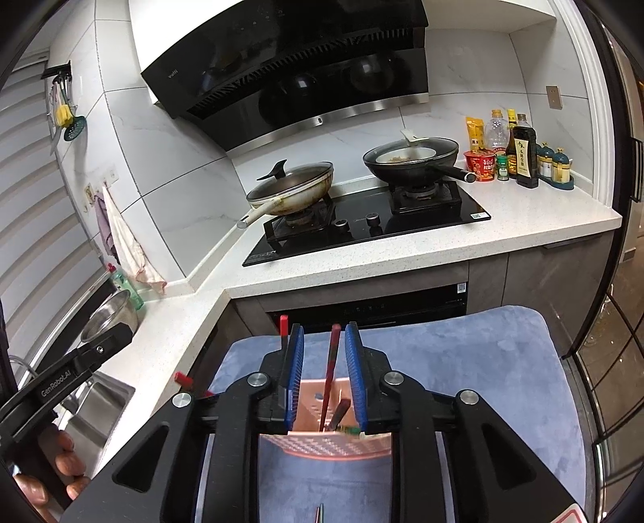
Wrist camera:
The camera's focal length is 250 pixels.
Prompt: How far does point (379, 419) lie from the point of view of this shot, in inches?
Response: 2.5 inches

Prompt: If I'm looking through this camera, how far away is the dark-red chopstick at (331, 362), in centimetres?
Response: 23.7 centimetres

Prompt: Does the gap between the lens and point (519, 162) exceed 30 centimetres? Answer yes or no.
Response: yes

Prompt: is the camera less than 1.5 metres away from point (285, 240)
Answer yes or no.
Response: yes

